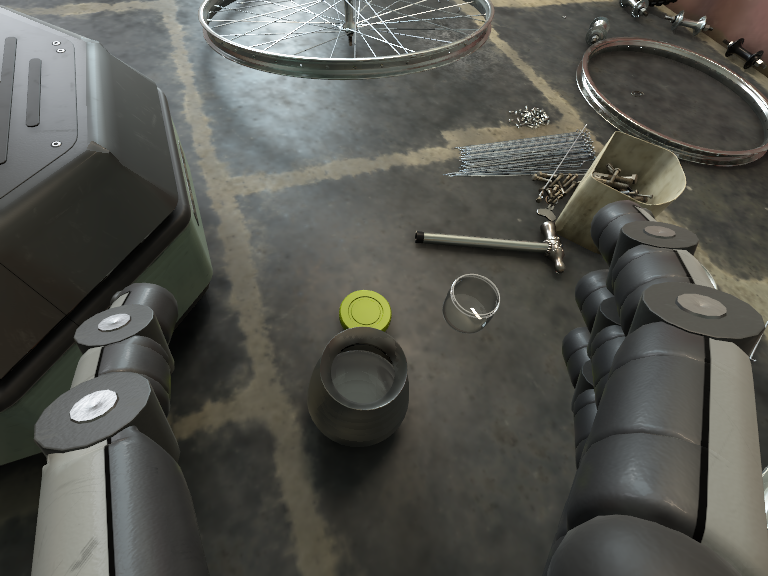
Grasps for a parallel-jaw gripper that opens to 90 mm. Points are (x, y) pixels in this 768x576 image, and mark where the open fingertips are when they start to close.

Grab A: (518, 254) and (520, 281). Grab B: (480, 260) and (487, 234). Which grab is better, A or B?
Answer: B

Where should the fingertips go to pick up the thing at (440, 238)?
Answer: [[492, 235], [493, 260]]

